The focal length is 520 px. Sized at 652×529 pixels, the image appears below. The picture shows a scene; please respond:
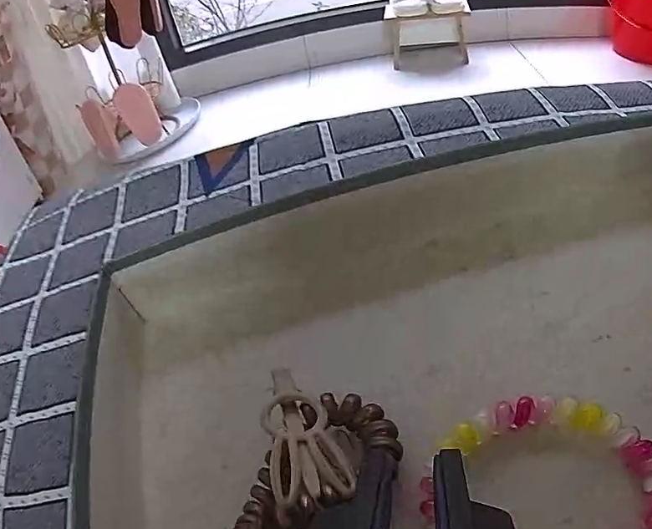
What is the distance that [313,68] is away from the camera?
1.788 metres

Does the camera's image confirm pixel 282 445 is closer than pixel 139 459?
Yes

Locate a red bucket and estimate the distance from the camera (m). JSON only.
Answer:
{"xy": [650, 5], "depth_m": 1.300}

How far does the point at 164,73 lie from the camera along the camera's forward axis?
1689mm

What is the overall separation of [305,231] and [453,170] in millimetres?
63

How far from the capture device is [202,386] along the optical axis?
182 mm

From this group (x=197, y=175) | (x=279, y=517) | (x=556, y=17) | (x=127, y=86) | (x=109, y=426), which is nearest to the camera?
(x=279, y=517)

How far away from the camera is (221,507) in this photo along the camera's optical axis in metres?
0.146

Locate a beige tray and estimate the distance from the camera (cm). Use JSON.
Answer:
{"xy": [492, 306], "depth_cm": 17.8}

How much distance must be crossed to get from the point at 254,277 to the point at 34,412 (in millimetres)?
118

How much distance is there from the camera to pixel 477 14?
1.642 metres

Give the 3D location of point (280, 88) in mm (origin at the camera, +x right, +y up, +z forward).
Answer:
(-172, 612, 1720)

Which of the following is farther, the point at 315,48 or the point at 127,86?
the point at 315,48

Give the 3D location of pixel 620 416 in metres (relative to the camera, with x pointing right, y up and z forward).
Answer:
(0.090, -0.045, 0.134)

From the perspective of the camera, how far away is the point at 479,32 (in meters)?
1.683

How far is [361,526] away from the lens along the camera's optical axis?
0.270 feet

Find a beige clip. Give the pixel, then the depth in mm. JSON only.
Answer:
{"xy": [308, 464], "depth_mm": 121}

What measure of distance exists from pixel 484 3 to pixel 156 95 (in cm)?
117.2

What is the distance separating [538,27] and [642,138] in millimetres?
1793

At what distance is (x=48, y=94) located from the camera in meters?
1.504
